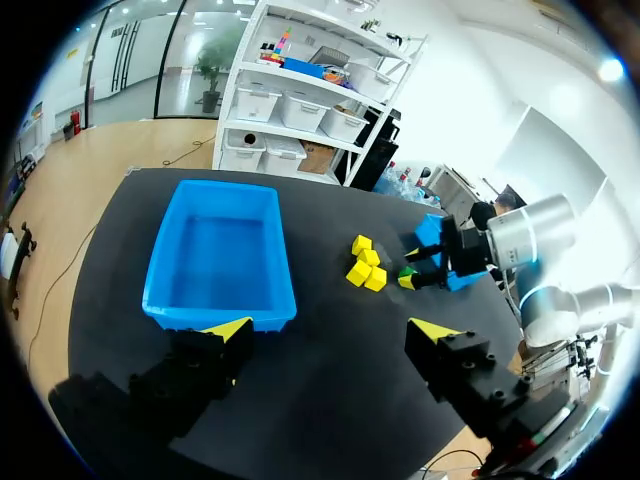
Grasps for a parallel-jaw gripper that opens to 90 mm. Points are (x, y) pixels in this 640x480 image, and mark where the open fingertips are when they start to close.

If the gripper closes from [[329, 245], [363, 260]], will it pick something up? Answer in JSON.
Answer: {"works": false, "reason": "finger_hits_object"}

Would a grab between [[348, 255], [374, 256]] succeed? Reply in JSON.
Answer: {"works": true}

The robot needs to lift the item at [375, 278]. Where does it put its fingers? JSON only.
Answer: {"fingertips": [[348, 259], [387, 279]]}

